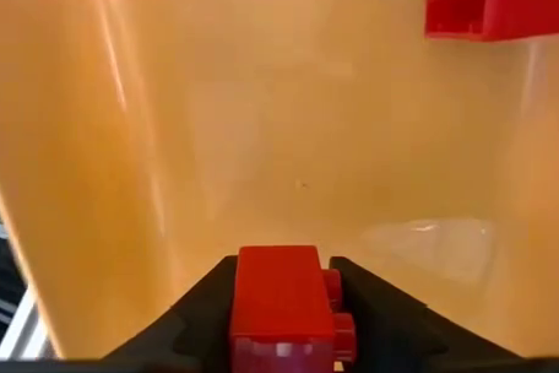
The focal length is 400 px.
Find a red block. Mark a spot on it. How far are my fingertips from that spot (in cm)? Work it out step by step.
Where the fingertips would meet: at (289, 270), depth ≈ 10.9 cm
Red block: at (283, 313), depth ≈ 7.3 cm
Forward = object depth - fingertip depth = 7.3 - 10.9 = -3.6 cm
Right of the fingertips ≈ -0.5 cm
Down from the fingertips ≈ 0.2 cm
Total distance = √(forward² + right² + down²) = √((-3.6)² + (-0.5)² + 0.2²) = 3.6 cm
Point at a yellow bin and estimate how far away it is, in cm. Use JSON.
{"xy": [107, 168], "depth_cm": 13.6}
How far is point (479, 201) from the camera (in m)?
0.11
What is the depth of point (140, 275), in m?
0.15
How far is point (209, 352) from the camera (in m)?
0.06
